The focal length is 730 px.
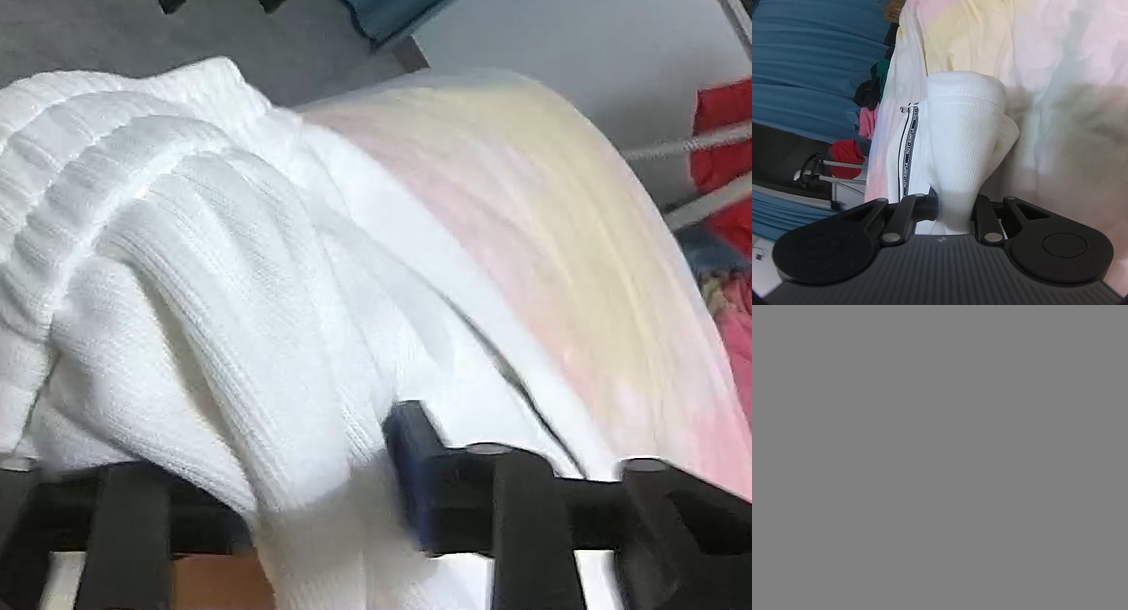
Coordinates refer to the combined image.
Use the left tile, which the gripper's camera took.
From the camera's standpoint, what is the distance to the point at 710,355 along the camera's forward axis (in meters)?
0.70

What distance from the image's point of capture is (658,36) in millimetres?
1684

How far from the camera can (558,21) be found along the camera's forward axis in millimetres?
1780

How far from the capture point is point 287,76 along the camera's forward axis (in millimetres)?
1552

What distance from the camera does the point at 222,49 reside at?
1.41 meters

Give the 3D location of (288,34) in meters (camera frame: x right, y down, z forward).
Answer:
(-0.200, -0.630, 1.610)

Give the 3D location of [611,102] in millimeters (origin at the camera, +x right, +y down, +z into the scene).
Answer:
(624, -525, 1802)

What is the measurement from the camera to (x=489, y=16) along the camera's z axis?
185.6 cm

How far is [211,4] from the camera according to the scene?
1429 millimetres

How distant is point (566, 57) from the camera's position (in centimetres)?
181.1

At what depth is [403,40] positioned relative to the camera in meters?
1.96
